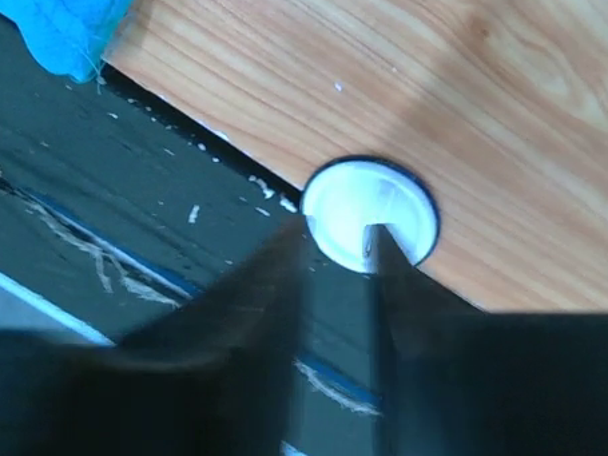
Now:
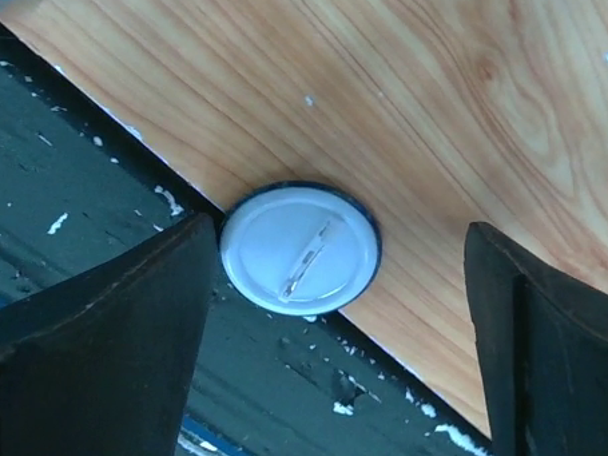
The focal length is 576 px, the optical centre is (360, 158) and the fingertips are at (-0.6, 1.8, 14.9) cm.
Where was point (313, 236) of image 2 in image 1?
[374, 202]
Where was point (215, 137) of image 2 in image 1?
[279, 130]
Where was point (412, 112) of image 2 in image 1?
[427, 81]
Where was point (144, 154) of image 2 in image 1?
[235, 152]
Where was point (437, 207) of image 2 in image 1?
[479, 165]
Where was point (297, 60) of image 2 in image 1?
[319, 56]
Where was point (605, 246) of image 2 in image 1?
out of view
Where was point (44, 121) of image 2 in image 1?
[165, 137]
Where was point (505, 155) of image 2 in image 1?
[528, 105]
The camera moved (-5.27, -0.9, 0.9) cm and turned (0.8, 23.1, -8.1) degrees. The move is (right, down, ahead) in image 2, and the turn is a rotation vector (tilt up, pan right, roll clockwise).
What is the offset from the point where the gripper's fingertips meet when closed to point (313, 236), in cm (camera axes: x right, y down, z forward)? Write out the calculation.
In image 1: (374, 202)
Lens distortion: small
Without the rotation = (374, 202) rotated by (-0.8, -23.1, 8.1) degrees = (124, 198)
Shift in x = 124 - 313 = -189 px
Pixels from centre = 124 - 360 = -236 px
Depth = (focal length * move right - pixels from centre * move ahead) / shift = (576 * (-5.27) - (-236) * 0.9) / (-189) = (-3035.52 - (-212.4)) / (-189) = -2823.12 / (-189) = 14.9 cm
Right of the camera = (x - centre x) * depth / focal length = (313 - 360) * 14.9 / 576 = -1.2 cm
Down from the camera = (y - centre y) * depth / focal length = (236 - 158) * 14.9 / 576 = 2.0 cm
From the fingertips = (right, down, depth) - fingertips = (-1.2, 2.0, 14.9) - (-0.6, 1.8, 14.9) = (-0.6, 0.2, 0.0) cm
Between the fingers? yes
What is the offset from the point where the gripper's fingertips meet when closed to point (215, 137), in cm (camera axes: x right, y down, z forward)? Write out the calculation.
In image 1: (279, 130)
Lens distortion: small
Without the rotation = (279, 130) rotated by (-0.8, -23.1, 8.1) degrees = (19, 103)
Shift in x = 19 - 215 = -196 px
Pixels from centre = 19 - 360 = -341 px
Depth = (focal length * move right - pixels from centre * move ahead) / shift = (576 * (-5.27) - (-341) * 0.9) / (-196) = (-3035.52 - (-306.9)) / (-196) = -2728.62 / (-196) = 13.9 cm
Right of the camera = (x - centre x) * depth / focal length = (215 - 360) * 13.9 / 576 = -3.5 cm
Down from the camera = (y - centre y) * depth / focal length = (137 - 158) * 13.9 / 576 = -0.5 cm
From the fingertips = (right, down, depth) - fingertips = (-3.5, -0.5, 13.9) - (-0.6, 1.8, 14.9) = (-2.9, -2.3, -1.0) cm
Between the fingers? no
